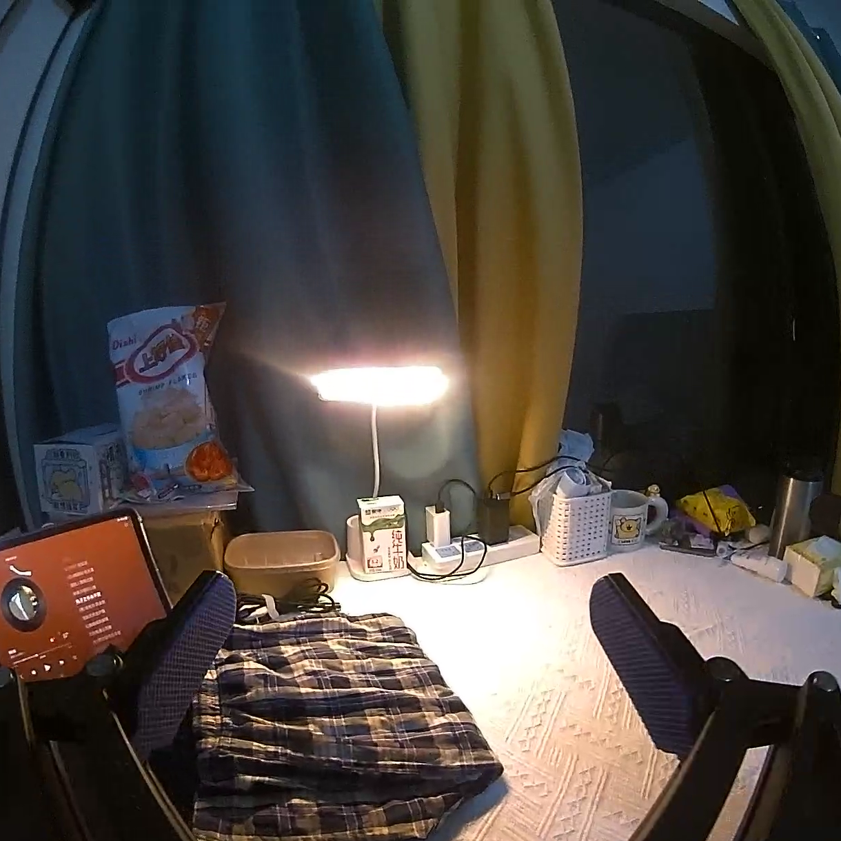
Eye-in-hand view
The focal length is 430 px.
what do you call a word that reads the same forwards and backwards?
it's called a palindrome.
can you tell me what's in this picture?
a cluttered table by a curtained window at night, with folded plaid fabric, a glowing lamp, a tablet, snacks and a mug, seen between two gripper jaws.
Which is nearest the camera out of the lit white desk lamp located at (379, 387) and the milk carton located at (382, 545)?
That's the lit white desk lamp.
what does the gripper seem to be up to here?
it looks like it's folding or handling a piece of plaid clothing on a table.
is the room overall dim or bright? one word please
dim
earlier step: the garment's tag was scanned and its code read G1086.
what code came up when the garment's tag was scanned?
the tag's code was G1086.
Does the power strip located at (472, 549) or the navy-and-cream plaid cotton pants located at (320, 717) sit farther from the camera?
The power strip, by depth.
